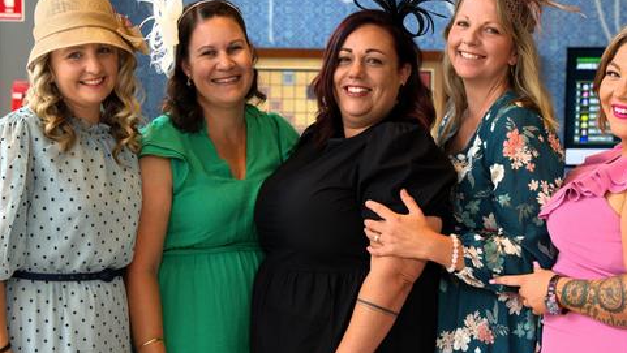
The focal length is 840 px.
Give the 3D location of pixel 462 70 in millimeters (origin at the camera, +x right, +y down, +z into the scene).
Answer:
(384, -273, 2148)

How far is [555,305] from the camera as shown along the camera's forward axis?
1822 millimetres

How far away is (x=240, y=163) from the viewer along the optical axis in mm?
2287

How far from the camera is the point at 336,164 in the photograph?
2035 mm

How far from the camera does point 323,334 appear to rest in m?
2.01

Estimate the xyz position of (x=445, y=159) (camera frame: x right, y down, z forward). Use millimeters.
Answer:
(315, -41, 1996)

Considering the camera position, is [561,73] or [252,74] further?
[561,73]

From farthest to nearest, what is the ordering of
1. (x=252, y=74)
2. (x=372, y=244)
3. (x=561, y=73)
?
(x=561, y=73) > (x=252, y=74) > (x=372, y=244)

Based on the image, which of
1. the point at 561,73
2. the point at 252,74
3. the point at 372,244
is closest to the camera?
the point at 372,244

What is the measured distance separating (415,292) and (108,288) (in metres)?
0.73

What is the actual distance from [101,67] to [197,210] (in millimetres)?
421

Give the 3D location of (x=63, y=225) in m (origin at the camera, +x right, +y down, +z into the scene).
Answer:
(-0.56, 0.11, 1.93)

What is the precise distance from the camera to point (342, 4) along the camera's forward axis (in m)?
5.23

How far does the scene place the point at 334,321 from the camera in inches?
78.6

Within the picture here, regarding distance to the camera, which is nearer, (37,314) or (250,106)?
(37,314)

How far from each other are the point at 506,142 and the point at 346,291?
517 millimetres

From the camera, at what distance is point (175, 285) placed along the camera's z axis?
85.1 inches

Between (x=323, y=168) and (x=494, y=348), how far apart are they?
60 cm

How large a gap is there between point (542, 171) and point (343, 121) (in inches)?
21.9

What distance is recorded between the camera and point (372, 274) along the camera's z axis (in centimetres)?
193

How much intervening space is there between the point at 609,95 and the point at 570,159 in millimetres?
3460

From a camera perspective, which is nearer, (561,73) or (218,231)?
(218,231)

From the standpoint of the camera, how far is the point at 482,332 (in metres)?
2.00
